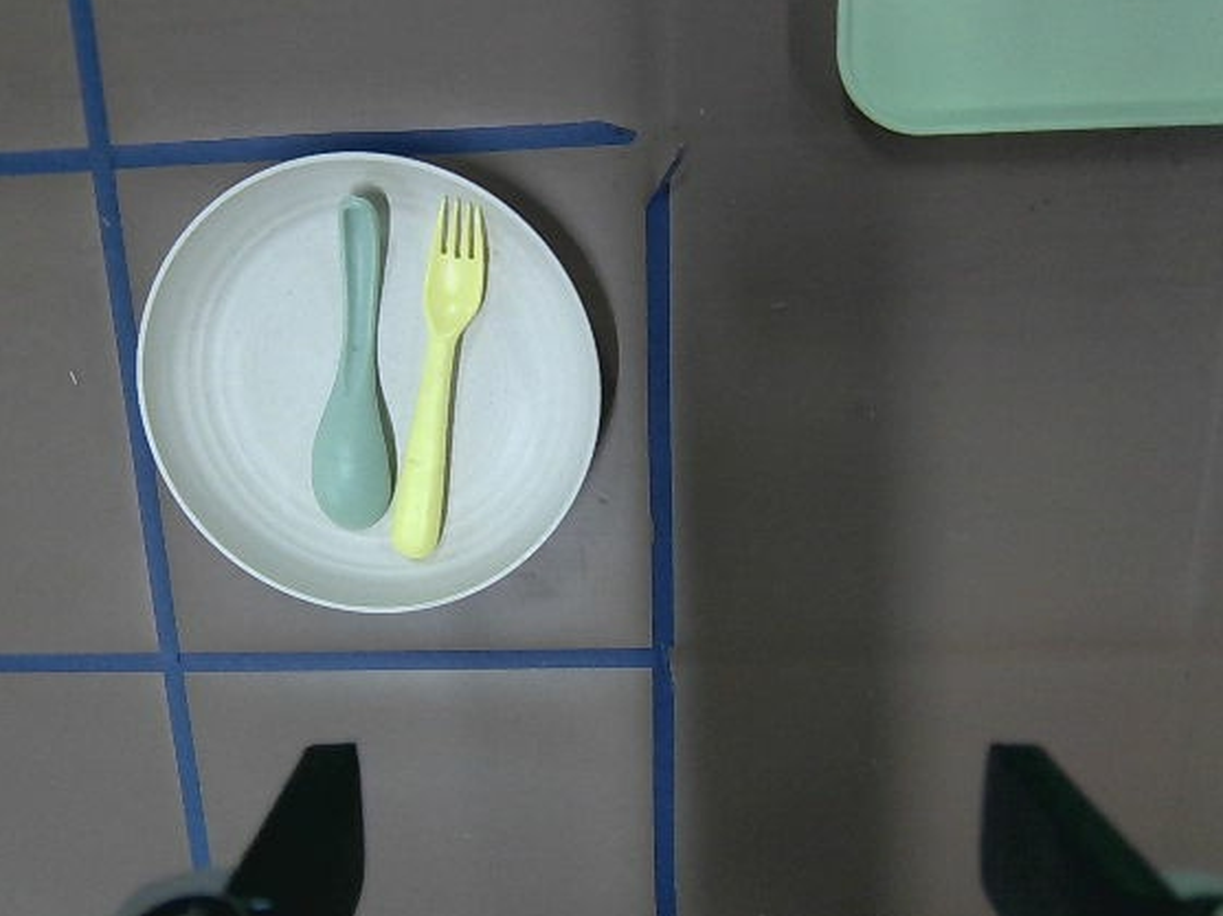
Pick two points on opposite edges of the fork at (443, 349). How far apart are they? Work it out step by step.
True size ≈ 15.8 cm
Opposite edges: (407, 555), (469, 204)
Apparent size = √((469 - 407)² + (555 - 204)²) = 356 px
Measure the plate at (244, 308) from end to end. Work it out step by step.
True size ≈ 20.0 cm
Opposite edges: (139, 383), (598, 383)
Apparent size = 598 - 139 = 459 px
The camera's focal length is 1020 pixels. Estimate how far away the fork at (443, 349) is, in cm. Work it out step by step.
Depth = focal length · true size / apparent size = 1020 · 15.8 / 356 = 45.3 cm
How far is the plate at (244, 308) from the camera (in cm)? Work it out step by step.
Depth = focal length · true size / apparent size = 1020 · 20.0 / 459 = 44.4 cm
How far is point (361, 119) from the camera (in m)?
0.43
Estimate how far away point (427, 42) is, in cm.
42.5
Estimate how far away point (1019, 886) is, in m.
0.13
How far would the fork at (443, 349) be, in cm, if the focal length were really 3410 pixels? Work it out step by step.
Depth = focal length · true size / apparent size = 3410 · 15.8 / 356 = 151.3 cm
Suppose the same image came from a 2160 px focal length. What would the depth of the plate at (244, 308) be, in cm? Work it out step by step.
Depth = focal length · true size / apparent size = 2160 · 20.0 / 459 = 94.1 cm
